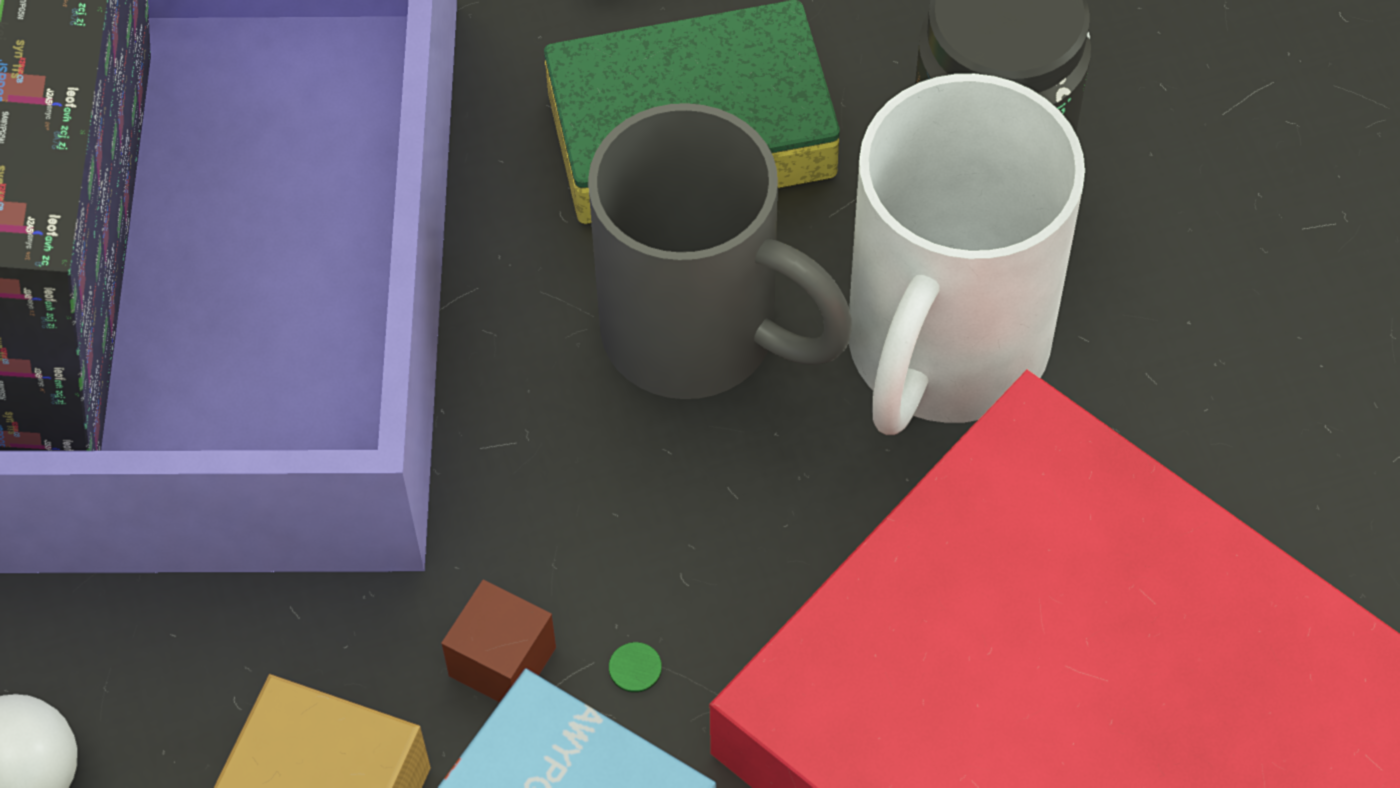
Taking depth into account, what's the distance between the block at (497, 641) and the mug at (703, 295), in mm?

Estimated: 141 mm.

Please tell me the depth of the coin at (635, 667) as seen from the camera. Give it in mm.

966 mm, roughly.

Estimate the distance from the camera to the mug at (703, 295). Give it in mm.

Around 962 mm.

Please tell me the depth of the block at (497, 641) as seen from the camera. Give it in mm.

That's 943 mm.

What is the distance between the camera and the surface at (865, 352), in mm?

It's 1011 mm away.

